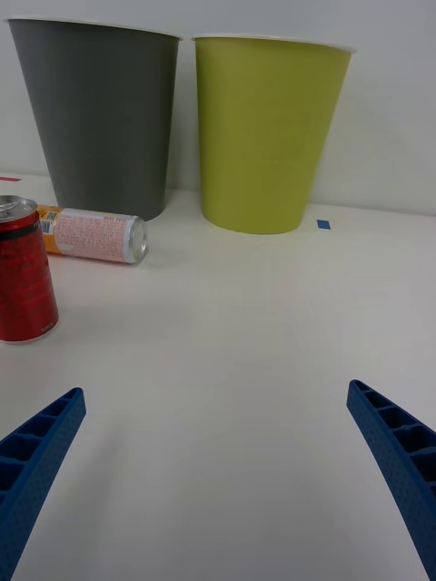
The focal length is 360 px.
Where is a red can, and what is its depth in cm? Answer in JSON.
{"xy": [27, 301], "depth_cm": 26.5}
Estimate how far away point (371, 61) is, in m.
0.523
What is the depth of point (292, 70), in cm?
38.7
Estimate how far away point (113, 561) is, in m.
0.163
